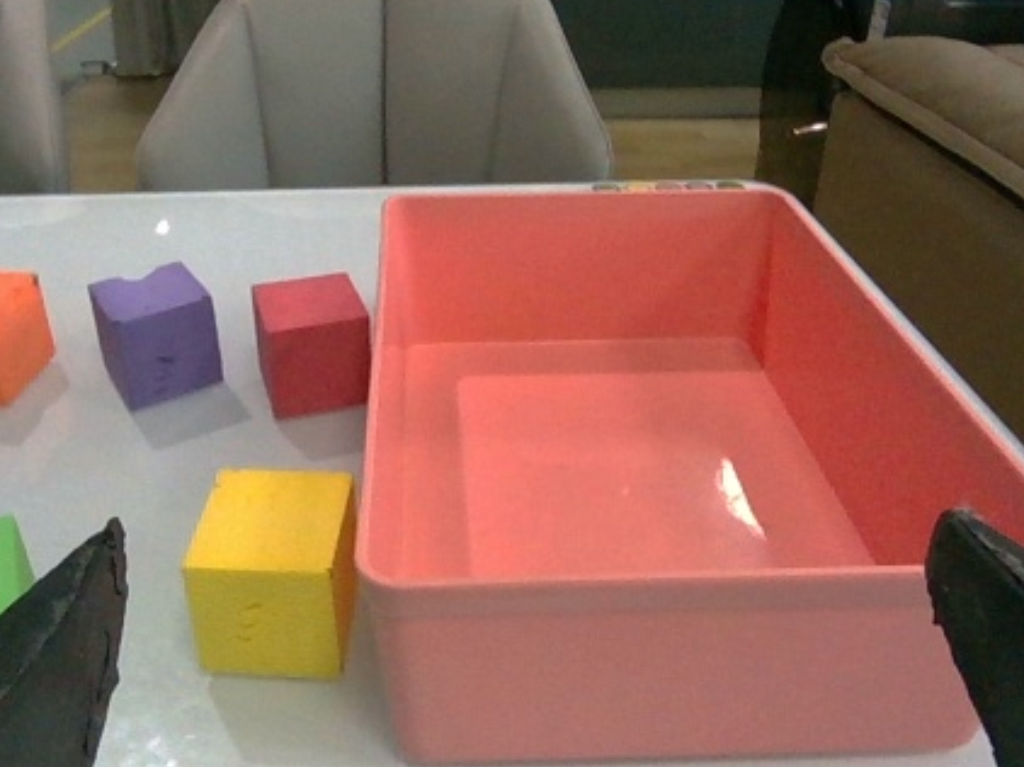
true width of the purple cube at (156, 328) (cm): 6.6
